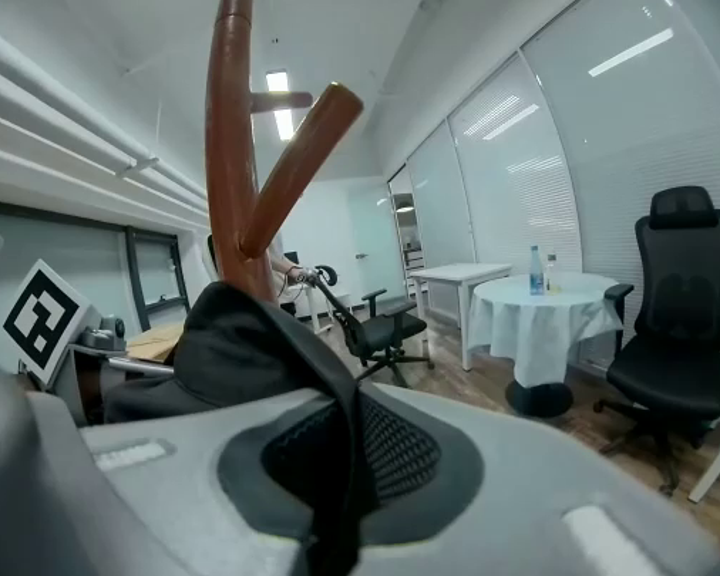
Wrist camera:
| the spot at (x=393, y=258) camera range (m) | 4.31 |
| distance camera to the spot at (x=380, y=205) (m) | 4.13 |
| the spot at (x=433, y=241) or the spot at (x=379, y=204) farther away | spot at (x=379, y=204) |
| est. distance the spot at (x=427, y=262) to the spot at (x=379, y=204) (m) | 1.72 |
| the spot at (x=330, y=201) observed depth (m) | 3.88 |
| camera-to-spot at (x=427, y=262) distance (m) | 3.20 |
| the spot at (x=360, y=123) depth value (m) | 3.37 |
